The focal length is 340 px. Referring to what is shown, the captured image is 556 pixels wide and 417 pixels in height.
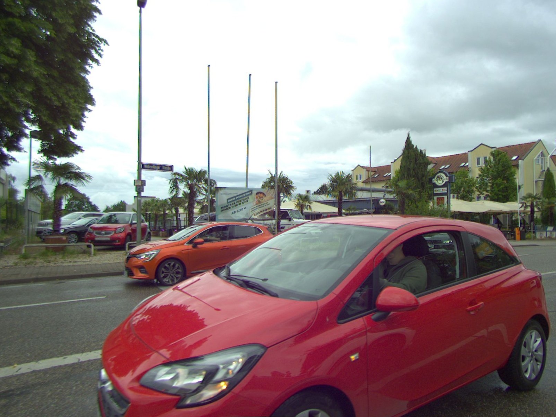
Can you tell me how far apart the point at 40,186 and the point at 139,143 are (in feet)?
12.3

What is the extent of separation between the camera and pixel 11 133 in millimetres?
16841

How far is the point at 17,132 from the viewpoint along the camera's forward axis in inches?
679

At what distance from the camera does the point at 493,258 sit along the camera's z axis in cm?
320

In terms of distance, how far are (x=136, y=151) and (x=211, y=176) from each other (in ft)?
11.6

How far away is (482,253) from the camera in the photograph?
3.83 metres

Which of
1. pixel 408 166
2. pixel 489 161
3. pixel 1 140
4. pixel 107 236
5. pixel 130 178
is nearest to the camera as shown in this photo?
pixel 130 178

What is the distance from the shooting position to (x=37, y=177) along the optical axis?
1134 cm

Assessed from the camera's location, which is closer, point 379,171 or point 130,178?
point 130,178

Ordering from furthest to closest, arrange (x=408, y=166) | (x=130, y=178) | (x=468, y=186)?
(x=468, y=186), (x=408, y=166), (x=130, y=178)

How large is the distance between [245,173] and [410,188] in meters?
11.2

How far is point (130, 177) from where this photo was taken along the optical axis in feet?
37.7

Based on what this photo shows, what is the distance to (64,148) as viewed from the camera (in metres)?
14.7

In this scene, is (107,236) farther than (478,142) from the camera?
No

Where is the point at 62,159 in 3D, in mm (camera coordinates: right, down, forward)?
(-7632, -1659, 11906)

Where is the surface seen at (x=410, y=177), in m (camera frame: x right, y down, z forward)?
(9.51, -2.14, 24.82)

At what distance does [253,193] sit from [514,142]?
202 ft

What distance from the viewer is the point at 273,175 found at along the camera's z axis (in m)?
16.1

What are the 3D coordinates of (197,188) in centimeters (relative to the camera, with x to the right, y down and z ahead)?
(-323, -78, 1364)

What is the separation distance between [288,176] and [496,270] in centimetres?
1404

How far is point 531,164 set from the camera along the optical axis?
183ft

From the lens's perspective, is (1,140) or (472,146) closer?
(1,140)

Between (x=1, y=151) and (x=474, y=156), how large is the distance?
6621 centimetres
